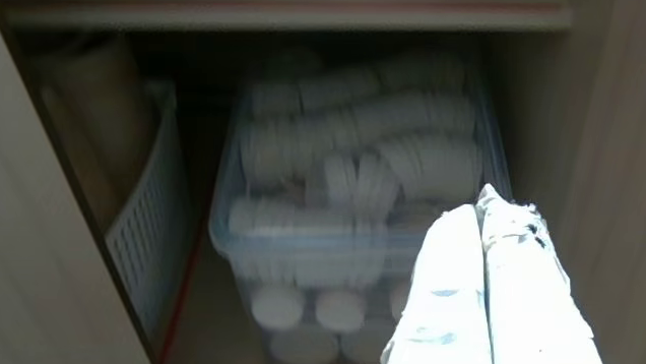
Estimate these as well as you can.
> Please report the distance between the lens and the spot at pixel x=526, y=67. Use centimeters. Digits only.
66.7
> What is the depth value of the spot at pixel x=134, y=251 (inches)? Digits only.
29.0
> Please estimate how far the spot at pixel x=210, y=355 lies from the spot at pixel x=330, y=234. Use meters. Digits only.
0.264
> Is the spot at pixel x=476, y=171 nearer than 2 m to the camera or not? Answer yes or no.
Yes
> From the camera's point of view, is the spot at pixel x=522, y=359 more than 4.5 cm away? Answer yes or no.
Yes
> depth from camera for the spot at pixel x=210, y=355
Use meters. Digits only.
0.792
